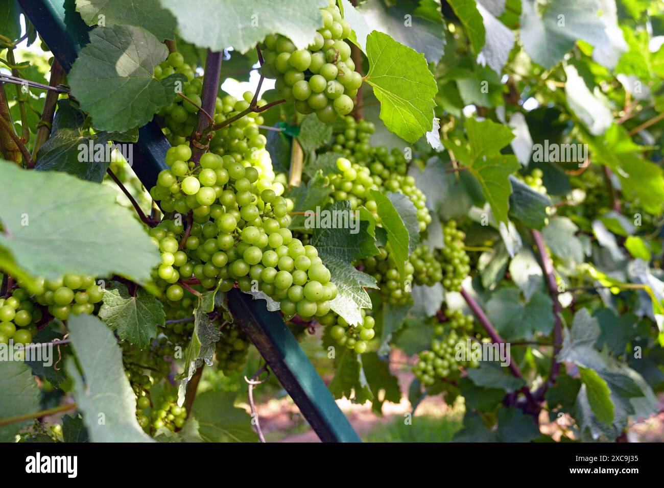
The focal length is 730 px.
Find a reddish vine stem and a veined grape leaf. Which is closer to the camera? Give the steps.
Reddish vine stem: pixel (556, 303), depth ~ 124.3 cm
Veined grape leaf: pixel (102, 382), depth ~ 49.6 cm
Depths: 49.6 < 124.3
Closer to the camera: veined grape leaf
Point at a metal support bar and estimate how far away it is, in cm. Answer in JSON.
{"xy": [291, 368], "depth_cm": 64.2}
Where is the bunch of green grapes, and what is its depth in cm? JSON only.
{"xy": [235, 232], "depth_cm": 60.6}
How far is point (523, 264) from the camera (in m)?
1.25
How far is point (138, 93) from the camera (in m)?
0.59
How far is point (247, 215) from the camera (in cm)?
59.7
